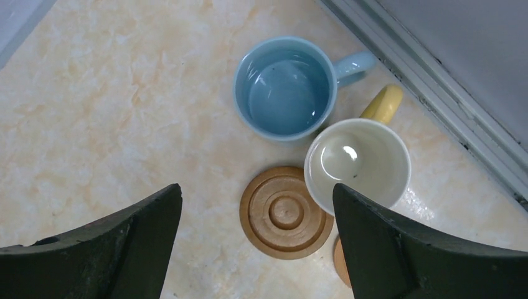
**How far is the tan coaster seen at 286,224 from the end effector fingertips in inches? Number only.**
7

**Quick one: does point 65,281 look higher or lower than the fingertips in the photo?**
lower

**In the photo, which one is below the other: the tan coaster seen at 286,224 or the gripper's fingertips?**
the tan coaster seen at 286,224

